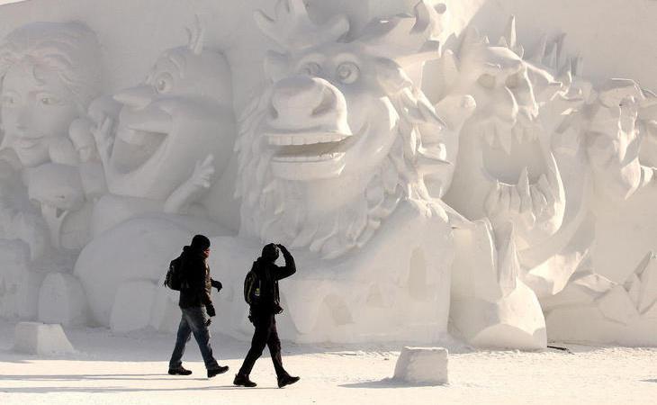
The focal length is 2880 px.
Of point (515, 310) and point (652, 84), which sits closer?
point (515, 310)

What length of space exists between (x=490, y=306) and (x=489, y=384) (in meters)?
3.77

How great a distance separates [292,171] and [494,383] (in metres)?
3.25

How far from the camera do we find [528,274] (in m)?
22.5

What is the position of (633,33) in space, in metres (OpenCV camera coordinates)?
(2.69, -1.49, 25.44)

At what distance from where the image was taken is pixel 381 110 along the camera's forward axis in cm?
2002

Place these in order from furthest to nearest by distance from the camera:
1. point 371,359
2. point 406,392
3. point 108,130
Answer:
1. point 108,130
2. point 371,359
3. point 406,392

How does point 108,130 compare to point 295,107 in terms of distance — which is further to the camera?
point 108,130

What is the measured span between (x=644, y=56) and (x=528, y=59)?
249cm

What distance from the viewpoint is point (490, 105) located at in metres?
22.0

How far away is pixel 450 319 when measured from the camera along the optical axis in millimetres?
21156

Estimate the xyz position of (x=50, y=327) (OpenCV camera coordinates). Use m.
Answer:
(-1.76, 0.79, 18.22)

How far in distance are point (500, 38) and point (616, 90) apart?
1.74 m

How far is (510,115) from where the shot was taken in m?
22.0

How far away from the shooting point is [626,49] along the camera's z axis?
83.3 ft

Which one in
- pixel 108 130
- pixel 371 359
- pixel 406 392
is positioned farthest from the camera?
pixel 108 130

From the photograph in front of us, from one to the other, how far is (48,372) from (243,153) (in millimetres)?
4577

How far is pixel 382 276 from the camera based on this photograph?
19.9 metres

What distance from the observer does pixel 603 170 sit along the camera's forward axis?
23.7 m

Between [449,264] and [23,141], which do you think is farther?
[23,141]

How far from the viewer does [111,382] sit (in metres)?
15.8

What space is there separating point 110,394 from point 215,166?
8.01 metres

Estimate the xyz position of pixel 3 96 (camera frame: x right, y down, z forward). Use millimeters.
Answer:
(-2815, -915, 24937)
